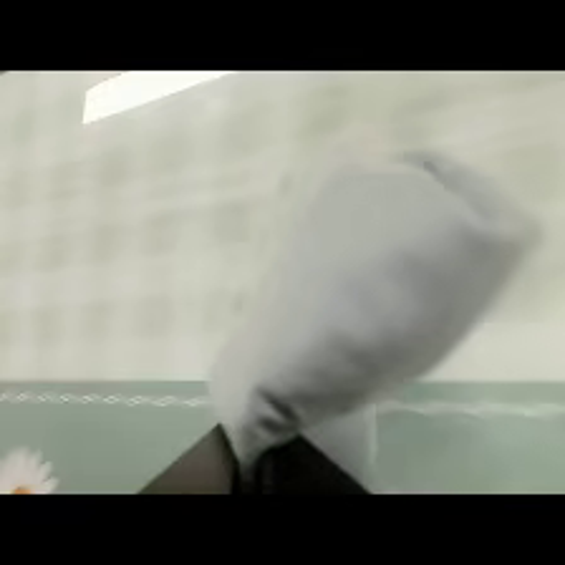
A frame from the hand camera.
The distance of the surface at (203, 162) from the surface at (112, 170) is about 0.116 m.
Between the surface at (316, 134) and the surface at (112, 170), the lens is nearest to the surface at (316, 134).
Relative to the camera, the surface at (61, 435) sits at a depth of 0.602 m.
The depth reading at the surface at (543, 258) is 0.373 m.
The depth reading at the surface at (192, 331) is 0.523 m.
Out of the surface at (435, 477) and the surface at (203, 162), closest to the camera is the surface at (435, 477).
